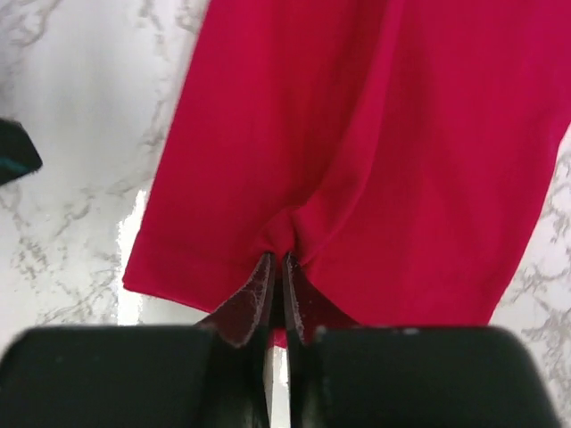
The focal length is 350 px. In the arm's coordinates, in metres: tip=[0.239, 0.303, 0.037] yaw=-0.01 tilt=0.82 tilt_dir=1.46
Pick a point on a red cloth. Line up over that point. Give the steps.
Red cloth: at (376, 138)
Where the gripper would land: (274, 255)
Gap right in the picture ≈ 0.049 m
Gap up in the picture ≈ 0.056 m
Picture right, in the arm's axes = (cos(yaw), sin(yaw)) = (cos(-0.01), sin(-0.01)) = (1.000, -0.010)
Picture up, in the arm's axes = (-sin(yaw), cos(yaw)) = (0.010, 1.000)
Move = gap right · picture right + gap up · picture up = 0.049 · (1.000, -0.010) + 0.056 · (0.010, 1.000) = (0.050, 0.056) m
New position = tip + move = (0.239, 0.303) + (0.050, 0.056) = (0.289, 0.359) m
Distance to move = √(0.050² + 0.056²) = 0.075 m
Lined up before moving (within 0.02 m)? 0.075 ≥ 0.02, so no
